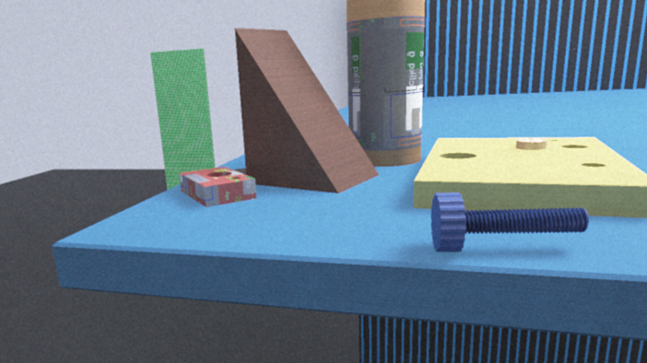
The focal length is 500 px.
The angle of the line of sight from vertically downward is 78°.
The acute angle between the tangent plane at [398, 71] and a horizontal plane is 90°.
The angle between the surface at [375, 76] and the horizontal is 90°.
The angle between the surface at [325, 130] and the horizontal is 54°.
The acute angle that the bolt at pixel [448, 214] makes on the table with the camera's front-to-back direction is 87°.
